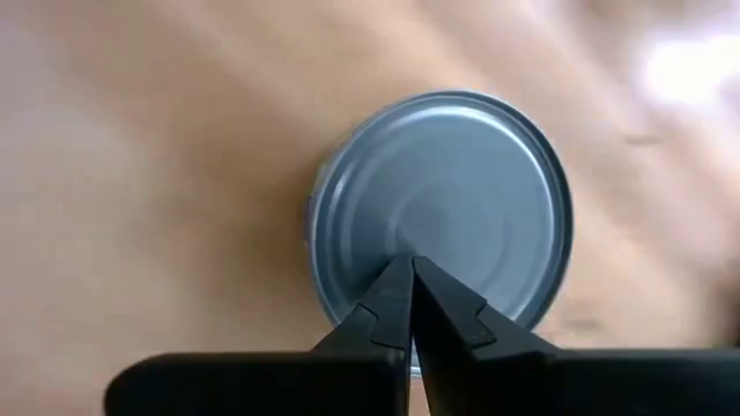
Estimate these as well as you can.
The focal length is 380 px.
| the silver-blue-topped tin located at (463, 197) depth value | 11 cm. |
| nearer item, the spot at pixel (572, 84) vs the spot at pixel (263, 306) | The spot at pixel (263, 306). |
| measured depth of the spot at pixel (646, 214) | 16 cm. |
